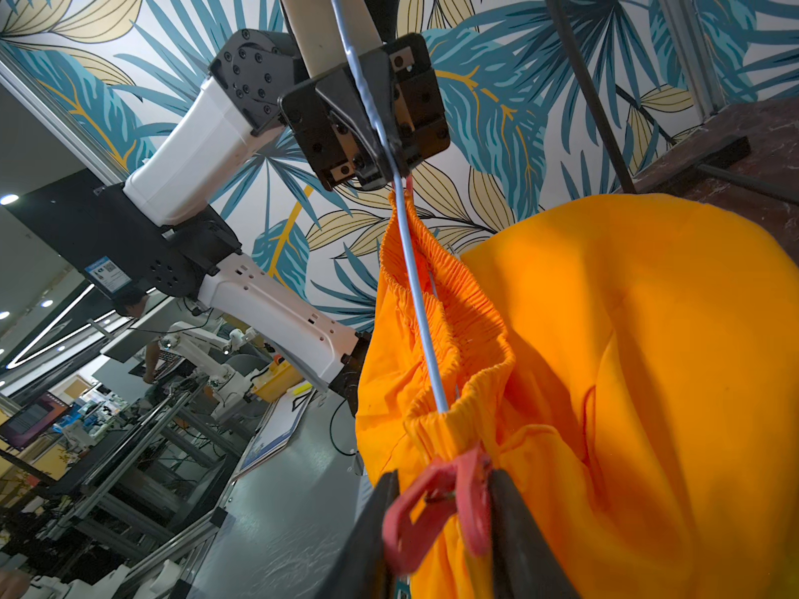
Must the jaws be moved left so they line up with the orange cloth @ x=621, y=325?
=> no
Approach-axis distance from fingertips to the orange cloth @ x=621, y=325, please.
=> 0.098 meters
